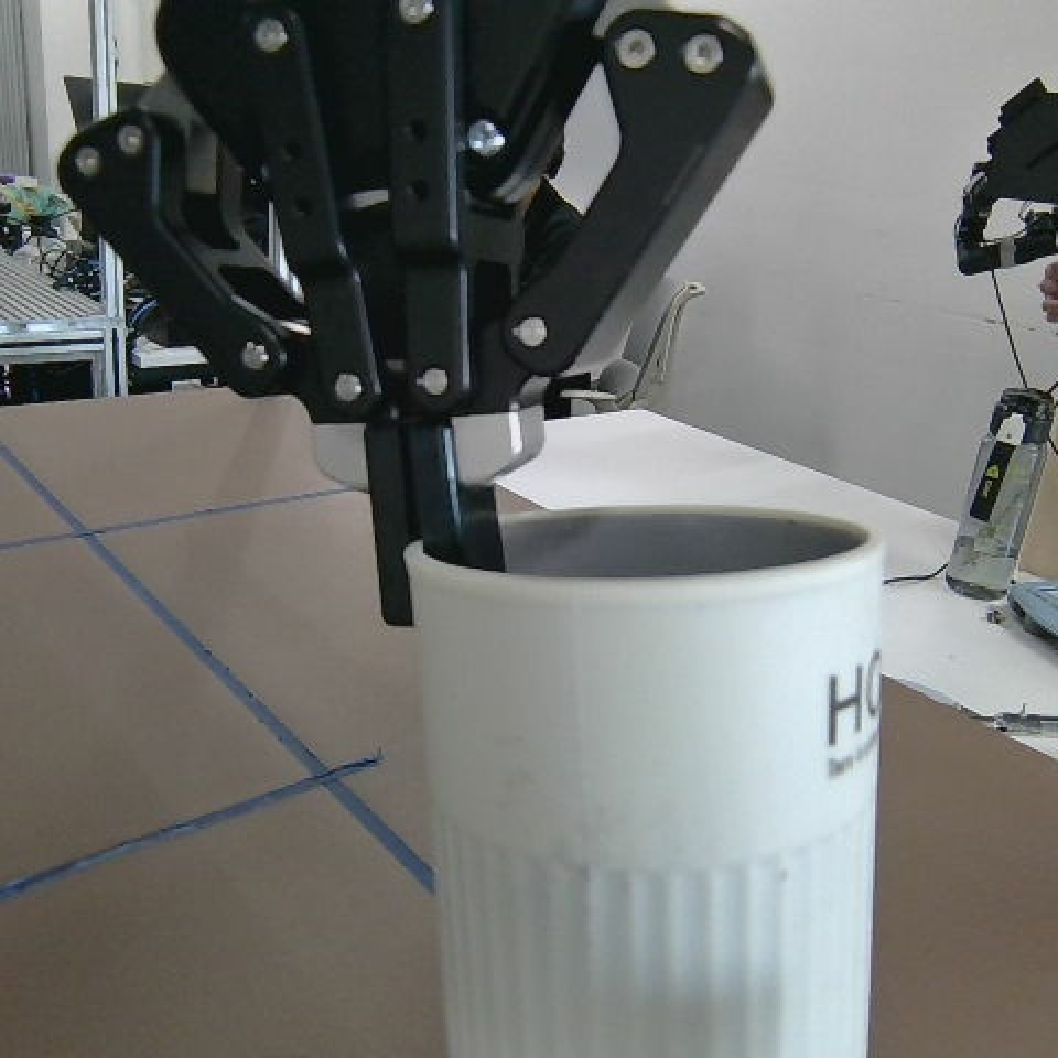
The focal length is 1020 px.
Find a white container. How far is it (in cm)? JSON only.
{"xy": [653, 695], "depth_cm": 15.9}
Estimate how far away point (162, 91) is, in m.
0.223
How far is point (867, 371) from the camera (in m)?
2.781
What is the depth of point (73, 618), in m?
0.719
